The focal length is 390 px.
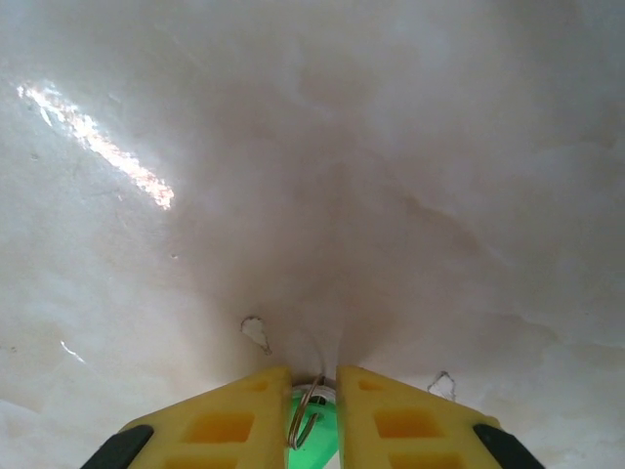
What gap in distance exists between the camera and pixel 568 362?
9.8 centimetres

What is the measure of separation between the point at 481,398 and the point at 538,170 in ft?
0.210

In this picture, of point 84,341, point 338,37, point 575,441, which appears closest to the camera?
point 338,37

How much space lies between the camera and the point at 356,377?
0.082 m

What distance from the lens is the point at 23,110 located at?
0.063 metres

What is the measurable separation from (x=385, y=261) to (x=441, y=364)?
0.036m

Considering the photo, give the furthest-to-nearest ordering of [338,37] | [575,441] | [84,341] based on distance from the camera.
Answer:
[575,441] → [84,341] → [338,37]

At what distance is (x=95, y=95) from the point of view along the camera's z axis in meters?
0.062

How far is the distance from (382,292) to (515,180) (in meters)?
0.035

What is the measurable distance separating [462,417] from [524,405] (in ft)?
0.179

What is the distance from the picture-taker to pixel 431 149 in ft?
0.228

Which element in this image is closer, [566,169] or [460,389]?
[566,169]

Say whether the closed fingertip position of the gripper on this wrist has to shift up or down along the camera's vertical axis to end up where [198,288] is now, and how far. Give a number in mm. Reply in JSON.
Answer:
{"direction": "up", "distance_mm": 25}

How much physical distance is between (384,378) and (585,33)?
7.2cm

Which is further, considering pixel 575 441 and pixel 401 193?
pixel 575 441

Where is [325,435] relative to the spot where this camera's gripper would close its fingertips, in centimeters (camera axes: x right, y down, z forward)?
(0.3, 1.6, 0.6)

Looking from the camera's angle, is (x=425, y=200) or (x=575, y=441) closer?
(x=425, y=200)

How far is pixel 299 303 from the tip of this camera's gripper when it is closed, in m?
0.023

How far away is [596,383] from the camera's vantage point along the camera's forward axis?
0.103 metres

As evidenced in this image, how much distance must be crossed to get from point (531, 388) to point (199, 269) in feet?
0.303

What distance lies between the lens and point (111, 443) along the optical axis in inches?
2.37

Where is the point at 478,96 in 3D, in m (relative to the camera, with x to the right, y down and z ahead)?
(0.028, -0.024, 0.065)

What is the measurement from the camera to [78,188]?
0.227 ft

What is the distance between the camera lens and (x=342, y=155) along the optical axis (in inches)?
2.72

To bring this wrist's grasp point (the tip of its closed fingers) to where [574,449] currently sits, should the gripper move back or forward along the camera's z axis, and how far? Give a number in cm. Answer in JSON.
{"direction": "forward", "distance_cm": 2.4}

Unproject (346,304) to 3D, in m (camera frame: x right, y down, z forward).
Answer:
(0.007, 0.015, 0.085)

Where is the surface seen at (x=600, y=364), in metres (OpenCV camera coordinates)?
(0.075, 0.033, 0.100)
